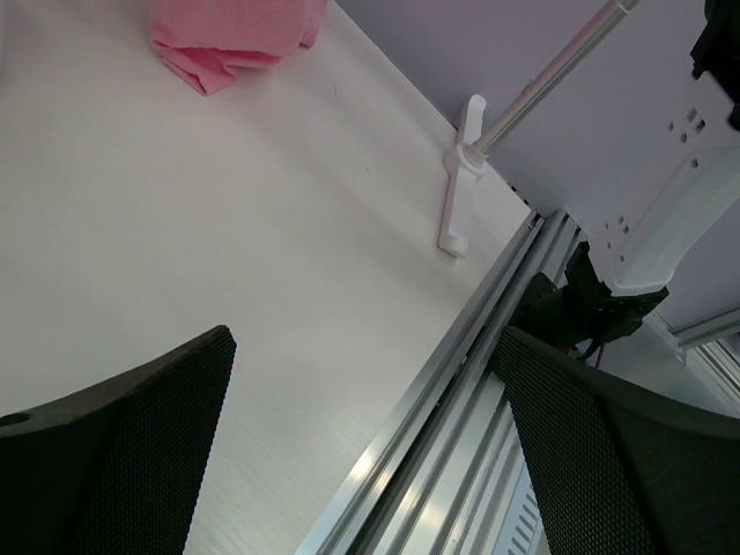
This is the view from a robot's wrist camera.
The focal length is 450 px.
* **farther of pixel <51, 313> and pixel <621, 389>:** pixel <51, 313>
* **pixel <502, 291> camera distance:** 55.0 centimetres
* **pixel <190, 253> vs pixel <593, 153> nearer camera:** pixel <190, 253>
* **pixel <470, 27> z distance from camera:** 68.5 centimetres
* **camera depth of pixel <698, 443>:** 6.1 centimetres
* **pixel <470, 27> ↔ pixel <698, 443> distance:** 75.6 centimetres
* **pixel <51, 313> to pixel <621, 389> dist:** 30.7 centimetres
